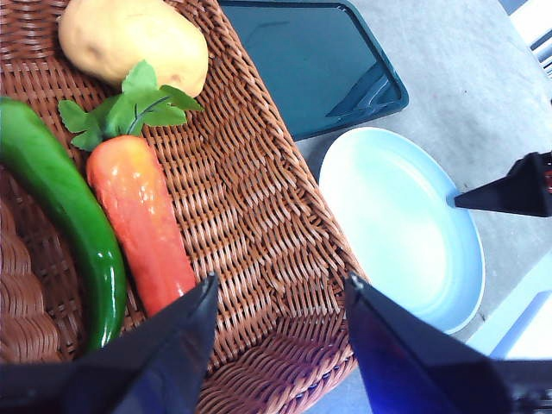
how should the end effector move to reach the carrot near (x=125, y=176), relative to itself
Left 3.4 inches, up 0.5 inches, forward 3.6 inches

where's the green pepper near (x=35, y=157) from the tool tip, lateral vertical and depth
Left 5.0 inches, up 1.0 inches, forward 3.3 inches

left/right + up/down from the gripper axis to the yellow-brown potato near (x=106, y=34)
Left 4.0 inches, up 3.4 inches

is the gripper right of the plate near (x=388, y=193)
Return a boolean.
False

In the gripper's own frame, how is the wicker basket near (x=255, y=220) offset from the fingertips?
Left 0.8 inches, down 1.4 inches, forward 5.7 inches

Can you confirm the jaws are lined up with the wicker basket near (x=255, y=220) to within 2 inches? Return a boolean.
True

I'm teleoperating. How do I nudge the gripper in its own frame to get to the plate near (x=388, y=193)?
Right 4.3 inches, down 2.2 inches, forward 10.4 inches

